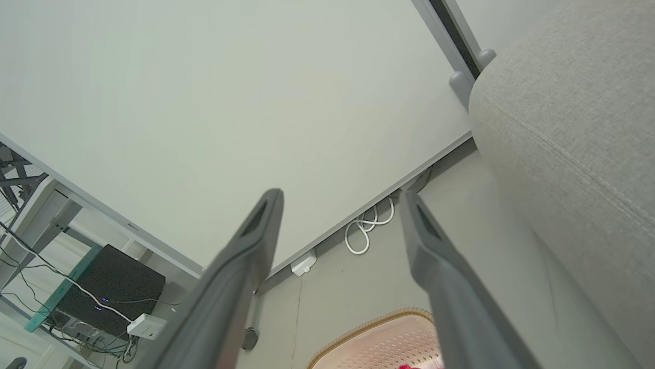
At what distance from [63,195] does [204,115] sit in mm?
521

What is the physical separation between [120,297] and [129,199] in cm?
133.9

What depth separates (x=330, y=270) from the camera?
0.914 m

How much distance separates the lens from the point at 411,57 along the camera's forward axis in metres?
0.659

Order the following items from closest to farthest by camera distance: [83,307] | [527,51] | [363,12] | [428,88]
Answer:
[527,51] → [363,12] → [428,88] → [83,307]

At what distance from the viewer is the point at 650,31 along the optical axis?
0.216m

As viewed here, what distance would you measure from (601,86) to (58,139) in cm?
104.8

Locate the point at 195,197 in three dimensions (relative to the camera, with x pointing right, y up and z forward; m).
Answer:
(-0.376, -0.036, 0.845)

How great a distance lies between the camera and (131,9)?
59.9 centimetres

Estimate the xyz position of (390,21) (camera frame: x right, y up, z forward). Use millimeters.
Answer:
(135, 355, 619)

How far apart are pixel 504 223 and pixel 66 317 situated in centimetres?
208.4

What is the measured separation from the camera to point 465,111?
725 mm

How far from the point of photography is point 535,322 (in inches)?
17.72

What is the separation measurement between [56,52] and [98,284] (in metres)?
1.598

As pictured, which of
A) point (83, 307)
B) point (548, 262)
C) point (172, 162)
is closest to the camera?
point (548, 262)

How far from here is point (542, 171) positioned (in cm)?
26.7

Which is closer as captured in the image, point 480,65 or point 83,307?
point 480,65

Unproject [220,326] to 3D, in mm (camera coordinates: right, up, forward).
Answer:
(-23, -31, 64)

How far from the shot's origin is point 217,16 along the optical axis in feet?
2.000

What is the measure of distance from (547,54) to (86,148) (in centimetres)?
97.6

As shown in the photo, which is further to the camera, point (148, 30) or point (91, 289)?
point (91, 289)

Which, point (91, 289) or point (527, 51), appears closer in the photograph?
point (527, 51)

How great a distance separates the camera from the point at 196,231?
911 millimetres
